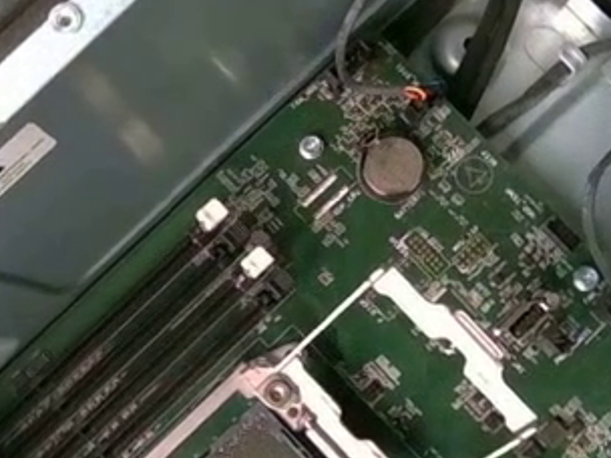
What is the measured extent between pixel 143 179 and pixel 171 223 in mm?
38

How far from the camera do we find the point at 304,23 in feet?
0.76

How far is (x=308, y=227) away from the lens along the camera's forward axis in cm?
26.6

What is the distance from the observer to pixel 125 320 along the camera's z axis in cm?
25.9

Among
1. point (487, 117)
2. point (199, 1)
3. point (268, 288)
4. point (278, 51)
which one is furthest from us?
point (487, 117)

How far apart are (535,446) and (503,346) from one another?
0.03m

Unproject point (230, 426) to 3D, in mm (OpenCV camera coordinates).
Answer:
(-24, 64, 254)

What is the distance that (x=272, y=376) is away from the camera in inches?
9.94

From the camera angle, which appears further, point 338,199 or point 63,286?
point 338,199

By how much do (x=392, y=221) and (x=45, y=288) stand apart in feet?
0.37

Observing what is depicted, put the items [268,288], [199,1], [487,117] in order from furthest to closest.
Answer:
[487,117] → [268,288] → [199,1]

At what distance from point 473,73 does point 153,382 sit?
152 mm

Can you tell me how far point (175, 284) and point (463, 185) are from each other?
0.330 ft

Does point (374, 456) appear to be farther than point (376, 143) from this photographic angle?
No

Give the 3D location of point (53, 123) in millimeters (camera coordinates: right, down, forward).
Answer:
(-49, -20, 157)

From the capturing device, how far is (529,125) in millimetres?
286

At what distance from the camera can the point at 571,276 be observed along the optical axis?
0.26 meters

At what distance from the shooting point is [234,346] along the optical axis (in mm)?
258

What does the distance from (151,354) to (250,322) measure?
0.03 metres

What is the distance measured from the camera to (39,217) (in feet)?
0.62

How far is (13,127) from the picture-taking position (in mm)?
146

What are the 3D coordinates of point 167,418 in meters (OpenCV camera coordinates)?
(-0.045, 0.062, 0.255)

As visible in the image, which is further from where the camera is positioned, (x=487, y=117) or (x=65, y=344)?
(x=487, y=117)
